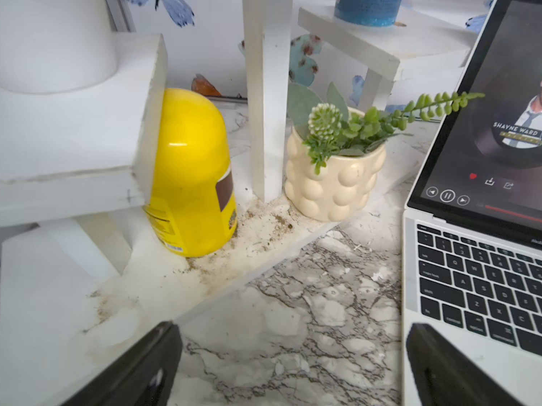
1. What left-right shift would put the TCP in line with the laptop at (518, 240), in cm? Number only. Use signs: + is left.
-25.0
2. Exercise: find the lateral displacement from the fingertips to the cream plant pot at (329, 195). Give it in cm. Number only. Count left as positive.
-3.5
3. how far the yellow container at (192, 208) from gripper fingers
Give it in cm. Number only.
12.0
4. Would moving the gripper 30 centimetres in its pointing direction leave it still before the cream plant pot at (329, 195)?
No
